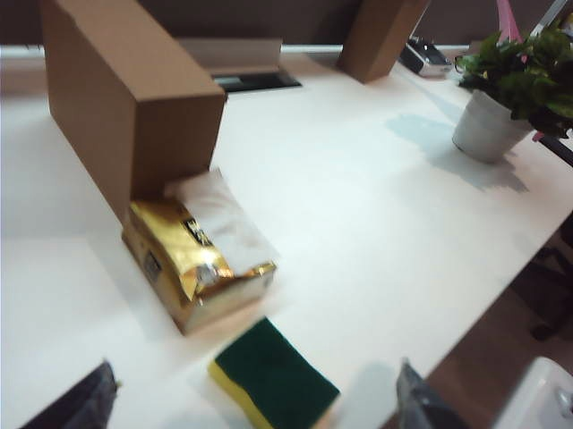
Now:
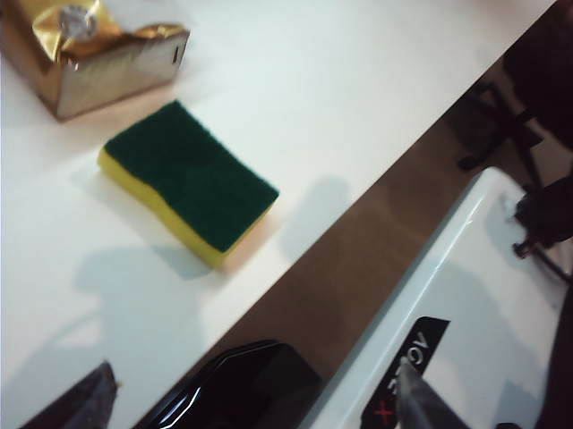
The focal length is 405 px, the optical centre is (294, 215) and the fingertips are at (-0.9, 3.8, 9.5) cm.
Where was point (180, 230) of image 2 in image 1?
[261, 425]
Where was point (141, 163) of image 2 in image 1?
[237, 368]
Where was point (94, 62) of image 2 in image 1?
[214, 296]
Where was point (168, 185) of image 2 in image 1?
[255, 387]
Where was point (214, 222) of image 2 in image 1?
[288, 419]
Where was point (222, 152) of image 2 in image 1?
[296, 357]
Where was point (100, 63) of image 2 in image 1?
[217, 296]
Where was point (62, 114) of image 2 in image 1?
[186, 331]
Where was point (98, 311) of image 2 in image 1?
out of view
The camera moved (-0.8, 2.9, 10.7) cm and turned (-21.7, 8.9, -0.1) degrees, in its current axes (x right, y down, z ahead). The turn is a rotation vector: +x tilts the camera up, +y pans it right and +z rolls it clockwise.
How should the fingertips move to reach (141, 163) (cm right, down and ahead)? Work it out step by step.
Same point in image 1: (237, 368)
Lens distortion: small
Without the rotation = (237, 368) rotated by (21.7, -8.9, 0.1) degrees = (176, 210)
Shift in y = 210 − 163 = 47 px
Pixels from centre = 210 − 215 = -5 px
Depth = (focal length × move down − pixels from centre × move ahead) ÷ shift = (405 × 2.9 − (-5) × 10.7) ÷ 47 = (1174.5 − (-53.5)) ÷ 47 = 1228 ÷ 47 = 26.1 cm
Right of the camera = (x − centre x) × depth ÷ focal length = (141 − 294) × 26.1 ÷ 405 = -9.9 cm
Down from the camera = (y − centre y) × depth ÷ focal length = (163 − 215) × 26.1 ÷ 405 = -3.4 cm
Offset = (right, down, depth) − fingertips = (-9.9, -3.4, 26.1) − (-0.9, 3.8, 9.5) = (-9.0, -7.2, 16.6) cm
Between the fingers? no
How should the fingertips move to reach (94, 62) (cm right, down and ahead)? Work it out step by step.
Same point in image 1: (214, 296)
Lens distortion: small
Without the rotation = (214, 296) rotated by (21.7, -8.9, 0.1) degrees = (146, 140)
Shift in y = 140 − 62 = 78 px
Pixels from centre = 140 − 215 = -75 px
Depth = (focal length × move down − pixels from centre × move ahead) ÷ shift = (405 × 2.9 − (-75) × 10.7) ÷ 78 = (1174.5 − (-802.5)) ÷ 78 = 1977 ÷ 78 = 25.3 cm
Right of the camera = (x − centre x) × depth ÷ focal length = (94 − 294) × 25.3 ÷ 405 = -12.5 cm
Down from the camera = (y − centre y) × depth ÷ focal length = (62 − 215) × 25.3 ÷ 405 = -9.6 cm
Offset = (right, down, depth) − fingertips = (-12.5, -9.6, 25.3) − (-0.9, 3.8, 9.5) = (-11.6, -13.4, 15.8) cm
Between the fingers? no
